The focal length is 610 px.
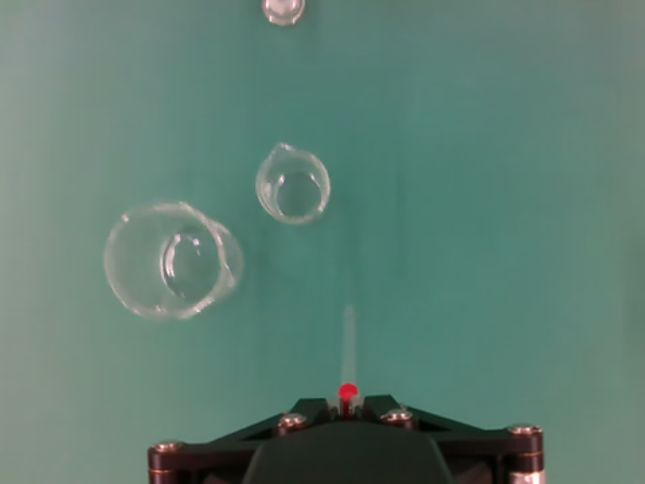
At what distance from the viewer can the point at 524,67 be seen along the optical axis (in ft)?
1.836

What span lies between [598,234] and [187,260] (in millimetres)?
378

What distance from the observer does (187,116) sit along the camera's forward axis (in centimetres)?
56.9

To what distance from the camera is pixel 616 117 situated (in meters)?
0.554

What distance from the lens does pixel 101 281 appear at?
1.851 ft

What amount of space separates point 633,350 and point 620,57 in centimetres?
27.1

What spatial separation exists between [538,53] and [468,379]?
12.16 inches

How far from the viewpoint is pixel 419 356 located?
1.804 feet

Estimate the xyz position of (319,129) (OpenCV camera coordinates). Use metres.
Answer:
(-0.003, -0.104, 0.564)

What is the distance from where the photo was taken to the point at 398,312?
1.813 feet

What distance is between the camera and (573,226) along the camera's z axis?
551mm

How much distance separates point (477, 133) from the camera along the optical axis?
55.9cm

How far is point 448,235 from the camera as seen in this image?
1.819 feet

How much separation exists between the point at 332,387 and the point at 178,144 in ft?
0.868

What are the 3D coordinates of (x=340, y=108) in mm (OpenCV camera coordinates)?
(17, -124, 564)

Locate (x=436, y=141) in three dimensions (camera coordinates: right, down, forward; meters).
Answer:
(0.105, -0.093, 0.560)

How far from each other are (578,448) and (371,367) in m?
0.202

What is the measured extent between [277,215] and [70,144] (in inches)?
8.59
